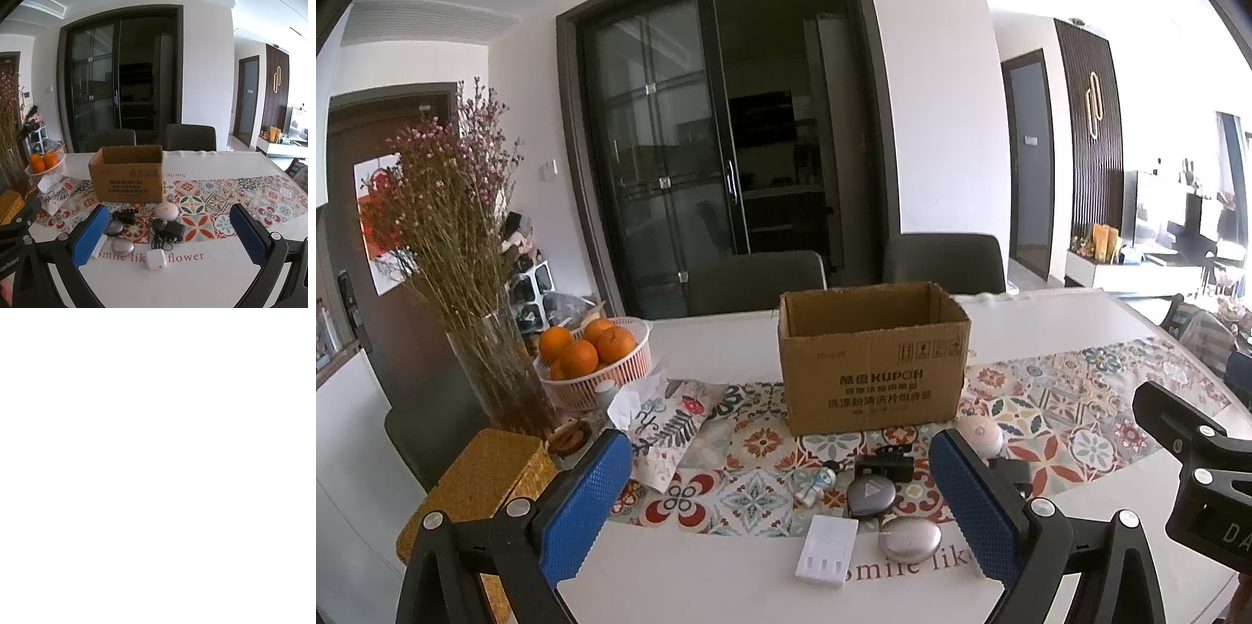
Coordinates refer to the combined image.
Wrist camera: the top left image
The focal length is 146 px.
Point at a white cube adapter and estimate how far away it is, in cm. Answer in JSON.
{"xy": [156, 259], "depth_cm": 27.7}
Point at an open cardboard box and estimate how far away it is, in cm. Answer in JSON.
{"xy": [126, 182], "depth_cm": 43.2}
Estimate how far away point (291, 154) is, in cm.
224.8
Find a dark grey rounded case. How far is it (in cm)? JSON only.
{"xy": [113, 228], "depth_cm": 35.2}
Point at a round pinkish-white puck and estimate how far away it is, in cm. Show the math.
Location: (167, 210)
Opposite edges: (154, 211), (178, 211)
Apparent size = 178 - 154 = 24 px
True size ≈ 7.1 cm
Distance = focal length · true size / apparent size = 146 · 7.1 / 24 = 43.2 cm
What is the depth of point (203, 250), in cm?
32.3
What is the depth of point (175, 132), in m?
1.02
